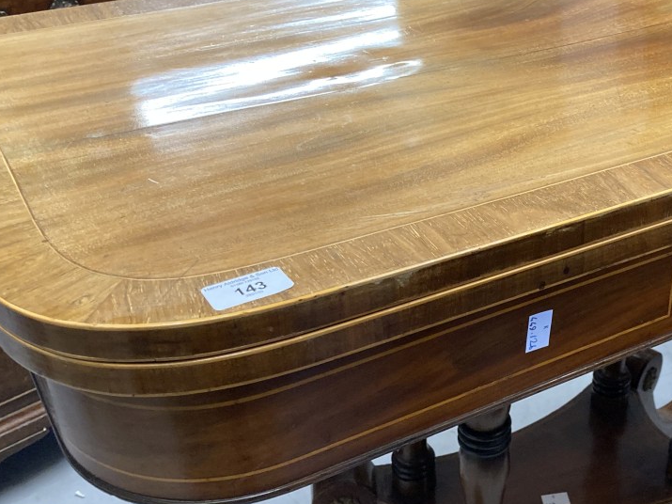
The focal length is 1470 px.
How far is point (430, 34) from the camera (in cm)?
121.9
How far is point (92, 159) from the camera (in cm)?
102.9
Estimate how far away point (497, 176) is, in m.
1.04
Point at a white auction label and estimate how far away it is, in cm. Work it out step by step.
Location: (247, 288)
Endpoints: (204, 298), (289, 277)
Apparent size = √((289 - 204)² + (298 - 277)²) = 88 px
Actual size ≈ 5.6 cm
Distance = focal length × actual size / apparent size = 1470 × 5.6 / 88 = 93.5 cm
